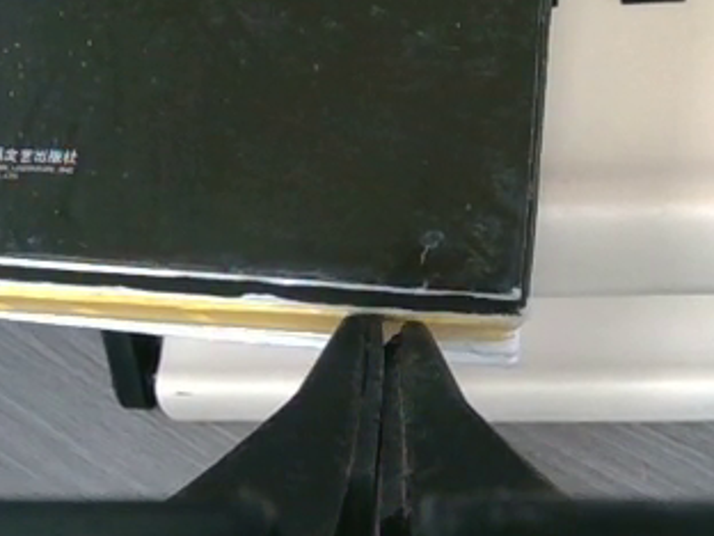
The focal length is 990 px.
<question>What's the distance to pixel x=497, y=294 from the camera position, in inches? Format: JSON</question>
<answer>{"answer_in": 5.0}</answer>
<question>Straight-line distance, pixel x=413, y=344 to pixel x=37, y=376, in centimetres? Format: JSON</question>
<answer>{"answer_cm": 33.3}</answer>
